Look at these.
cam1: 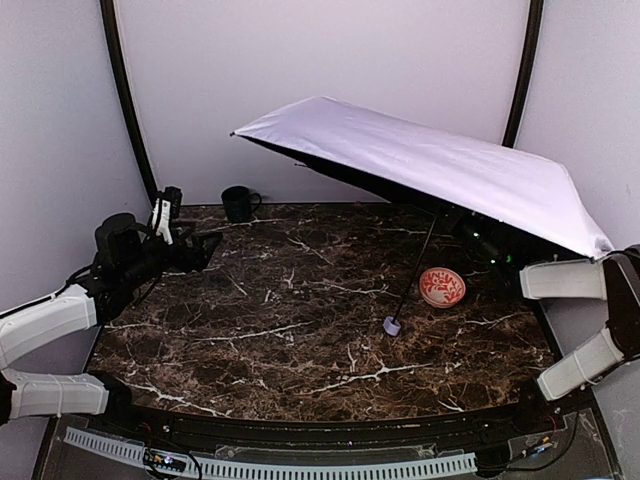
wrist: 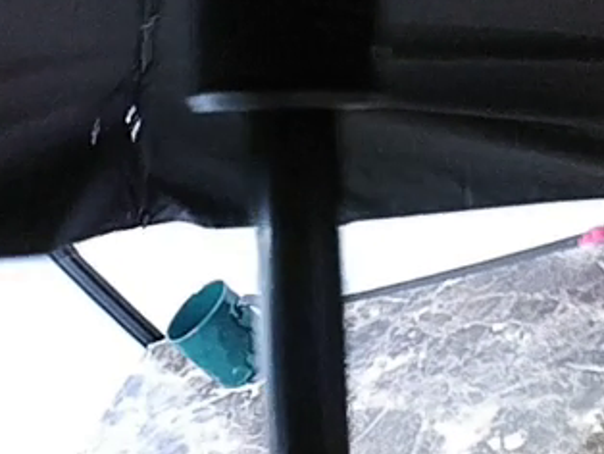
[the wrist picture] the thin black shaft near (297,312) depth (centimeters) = 7
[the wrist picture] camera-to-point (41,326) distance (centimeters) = 90
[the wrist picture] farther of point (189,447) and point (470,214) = point (189,447)
